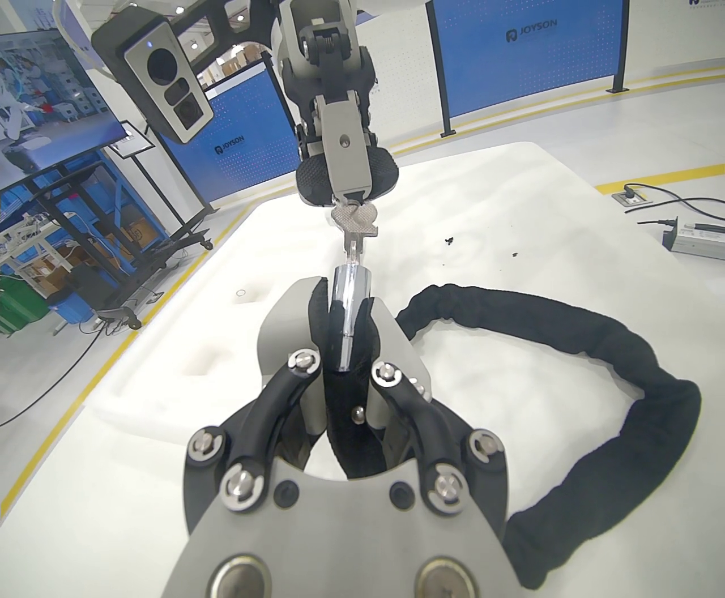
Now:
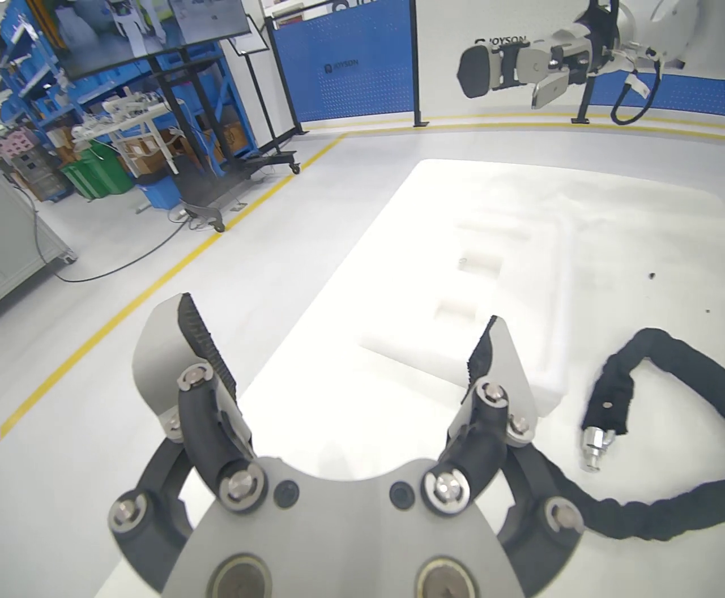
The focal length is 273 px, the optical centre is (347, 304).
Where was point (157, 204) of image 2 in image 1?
[73, 319]
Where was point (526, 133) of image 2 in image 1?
[407, 157]
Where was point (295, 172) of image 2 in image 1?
[209, 248]
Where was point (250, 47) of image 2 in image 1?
[134, 148]
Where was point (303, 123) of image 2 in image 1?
[212, 202]
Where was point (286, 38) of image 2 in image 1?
hidden
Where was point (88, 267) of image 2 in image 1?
[10, 406]
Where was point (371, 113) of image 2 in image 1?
[270, 177]
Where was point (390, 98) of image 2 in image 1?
[287, 160]
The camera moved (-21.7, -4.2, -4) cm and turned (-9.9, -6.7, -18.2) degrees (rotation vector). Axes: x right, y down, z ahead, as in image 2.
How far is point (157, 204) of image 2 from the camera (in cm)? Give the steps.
Match in image 1: (73, 319)
Lens distortion: too large to triangulate
Depth ≈ 248.1 cm
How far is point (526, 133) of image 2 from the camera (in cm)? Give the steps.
Match in image 1: (407, 157)
Lens distortion: too large to triangulate
Depth ≈ 221.6 cm
